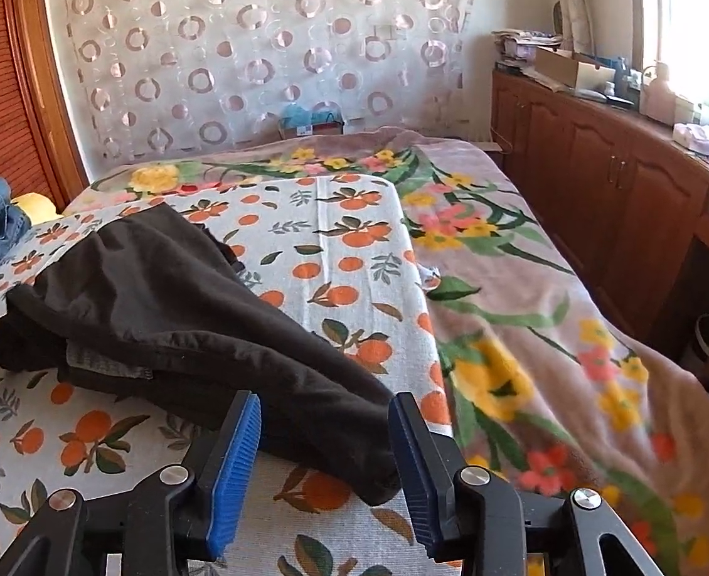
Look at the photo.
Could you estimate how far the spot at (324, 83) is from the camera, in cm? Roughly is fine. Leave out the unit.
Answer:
185
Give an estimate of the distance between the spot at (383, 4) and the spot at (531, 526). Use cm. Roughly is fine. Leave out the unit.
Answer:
213
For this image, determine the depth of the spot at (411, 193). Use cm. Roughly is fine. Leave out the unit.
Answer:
104
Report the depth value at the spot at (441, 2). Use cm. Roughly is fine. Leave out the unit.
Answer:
158
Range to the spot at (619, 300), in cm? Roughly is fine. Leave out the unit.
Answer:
116
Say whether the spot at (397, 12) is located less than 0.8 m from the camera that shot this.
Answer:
No.
